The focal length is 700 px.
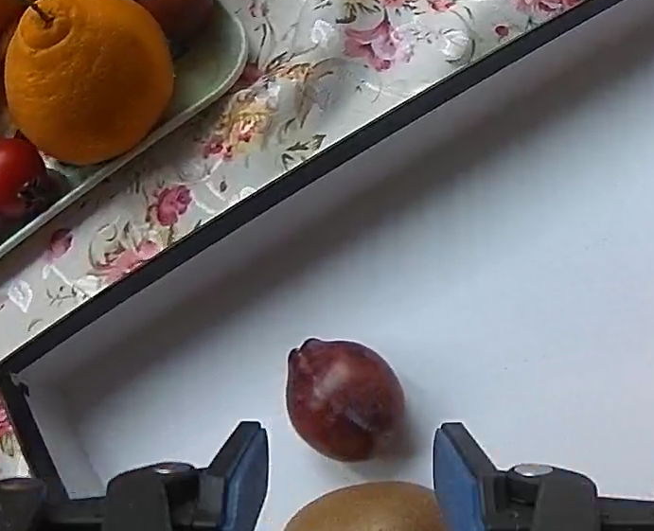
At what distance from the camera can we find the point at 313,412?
208 millimetres

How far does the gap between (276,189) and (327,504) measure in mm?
97

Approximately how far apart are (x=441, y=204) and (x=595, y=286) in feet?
0.201

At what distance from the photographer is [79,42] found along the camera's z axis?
229 millimetres

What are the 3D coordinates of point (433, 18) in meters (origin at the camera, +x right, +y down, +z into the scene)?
(0.042, -0.100, 0.271)

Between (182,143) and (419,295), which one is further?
(182,143)

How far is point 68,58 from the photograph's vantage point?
22.9 centimetres

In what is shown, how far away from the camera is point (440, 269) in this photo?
0.240 m

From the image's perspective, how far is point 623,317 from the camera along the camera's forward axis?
0.225m

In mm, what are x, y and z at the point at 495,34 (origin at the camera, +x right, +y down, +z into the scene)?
(66, -91, 262)

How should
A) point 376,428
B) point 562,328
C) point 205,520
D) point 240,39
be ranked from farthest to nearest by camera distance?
point 240,39 > point 562,328 > point 376,428 > point 205,520

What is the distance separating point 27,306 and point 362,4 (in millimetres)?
184

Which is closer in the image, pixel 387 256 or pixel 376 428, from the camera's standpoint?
pixel 376 428

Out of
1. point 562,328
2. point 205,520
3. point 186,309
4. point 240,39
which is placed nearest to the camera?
point 205,520

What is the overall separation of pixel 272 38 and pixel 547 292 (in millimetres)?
156

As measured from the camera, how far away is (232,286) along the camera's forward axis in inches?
9.79

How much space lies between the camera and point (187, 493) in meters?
0.095

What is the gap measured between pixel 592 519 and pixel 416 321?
0.160 metres

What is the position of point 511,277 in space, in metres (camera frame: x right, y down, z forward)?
(0.063, 0.004, 0.235)

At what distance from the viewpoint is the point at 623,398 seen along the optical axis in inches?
8.53

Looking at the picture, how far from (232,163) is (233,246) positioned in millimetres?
47

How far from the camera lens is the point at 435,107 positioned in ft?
0.744

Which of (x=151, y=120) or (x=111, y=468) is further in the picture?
(x=151, y=120)
